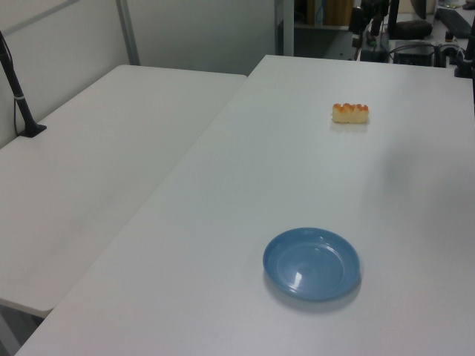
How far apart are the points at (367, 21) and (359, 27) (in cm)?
3.1
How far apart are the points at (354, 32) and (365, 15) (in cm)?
4.9
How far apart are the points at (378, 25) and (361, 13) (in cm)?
12.9
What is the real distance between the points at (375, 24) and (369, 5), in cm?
10.6
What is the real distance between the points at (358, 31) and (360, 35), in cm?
2.7
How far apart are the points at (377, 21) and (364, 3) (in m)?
0.107
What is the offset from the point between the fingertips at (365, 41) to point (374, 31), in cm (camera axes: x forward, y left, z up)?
1.7, -2.8, 3.0
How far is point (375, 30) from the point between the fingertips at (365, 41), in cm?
4.6
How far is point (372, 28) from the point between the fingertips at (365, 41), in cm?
4.7
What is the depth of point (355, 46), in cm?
113.1
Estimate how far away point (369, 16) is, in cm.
109.2
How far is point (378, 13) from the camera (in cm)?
112.8
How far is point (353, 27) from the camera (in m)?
1.110
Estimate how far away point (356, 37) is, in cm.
111.7
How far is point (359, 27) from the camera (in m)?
1.080
